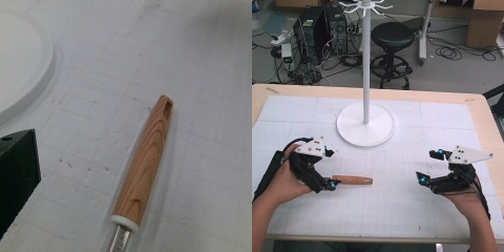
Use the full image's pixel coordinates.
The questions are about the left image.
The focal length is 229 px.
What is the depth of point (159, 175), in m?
0.182
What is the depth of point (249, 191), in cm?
17.8
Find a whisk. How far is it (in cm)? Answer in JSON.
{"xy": [146, 157], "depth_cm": 16.8}
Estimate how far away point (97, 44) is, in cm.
27.7
